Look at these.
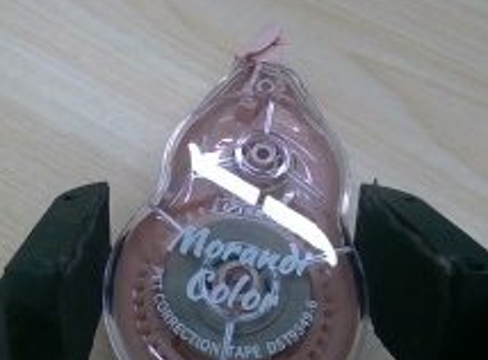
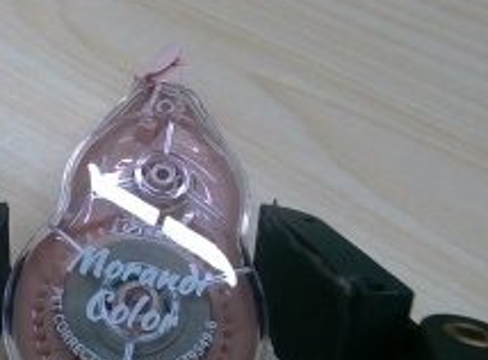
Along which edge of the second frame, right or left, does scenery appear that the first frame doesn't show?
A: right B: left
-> A: right
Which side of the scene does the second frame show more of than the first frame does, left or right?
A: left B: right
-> B: right
